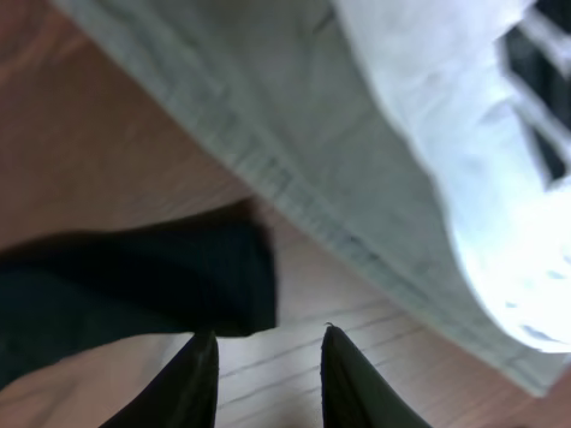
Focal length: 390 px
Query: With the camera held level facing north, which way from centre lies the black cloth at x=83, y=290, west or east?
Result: west
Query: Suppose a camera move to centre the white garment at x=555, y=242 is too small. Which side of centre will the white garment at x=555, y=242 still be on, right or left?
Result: right
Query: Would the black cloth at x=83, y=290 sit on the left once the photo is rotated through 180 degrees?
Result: no
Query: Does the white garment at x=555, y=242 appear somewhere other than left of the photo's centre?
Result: yes
